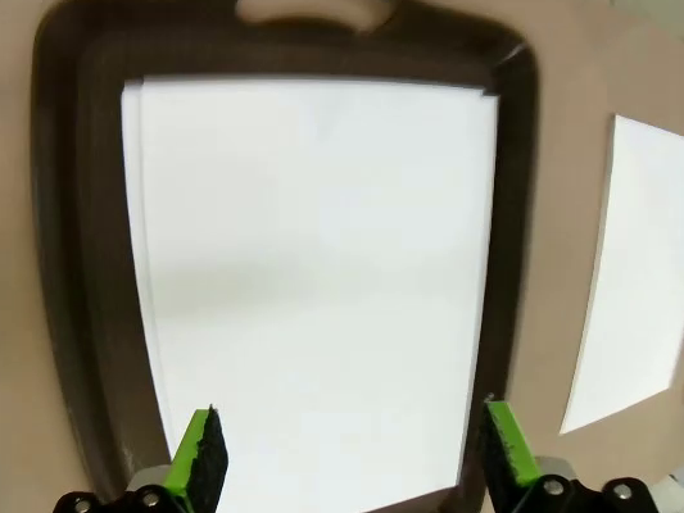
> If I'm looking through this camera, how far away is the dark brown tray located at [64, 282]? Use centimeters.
21.6
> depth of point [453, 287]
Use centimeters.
30.5
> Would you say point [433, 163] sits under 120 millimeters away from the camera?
no
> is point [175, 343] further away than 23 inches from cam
no
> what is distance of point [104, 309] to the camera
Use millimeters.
233
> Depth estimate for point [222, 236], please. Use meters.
0.246
